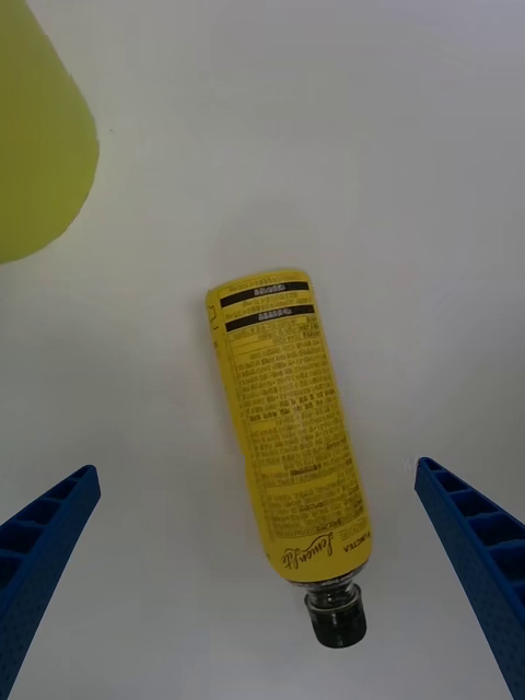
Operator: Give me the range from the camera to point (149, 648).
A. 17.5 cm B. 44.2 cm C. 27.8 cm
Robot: C
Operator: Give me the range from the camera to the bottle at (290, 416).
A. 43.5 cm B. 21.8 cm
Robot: B
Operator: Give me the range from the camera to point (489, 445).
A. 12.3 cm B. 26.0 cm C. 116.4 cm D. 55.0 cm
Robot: B
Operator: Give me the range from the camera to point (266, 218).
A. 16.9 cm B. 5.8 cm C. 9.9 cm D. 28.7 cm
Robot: D
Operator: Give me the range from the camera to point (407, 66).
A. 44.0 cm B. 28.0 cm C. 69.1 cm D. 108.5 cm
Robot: B
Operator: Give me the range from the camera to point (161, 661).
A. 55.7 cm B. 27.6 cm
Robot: B
